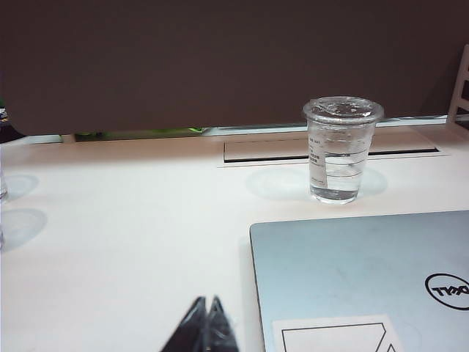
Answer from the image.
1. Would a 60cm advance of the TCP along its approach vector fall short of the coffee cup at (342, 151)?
no
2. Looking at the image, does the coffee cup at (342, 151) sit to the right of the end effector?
yes
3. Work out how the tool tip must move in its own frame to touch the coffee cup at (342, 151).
right: 12.8cm, down: 8.7cm, forward: 30.0cm
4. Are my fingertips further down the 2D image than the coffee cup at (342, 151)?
yes
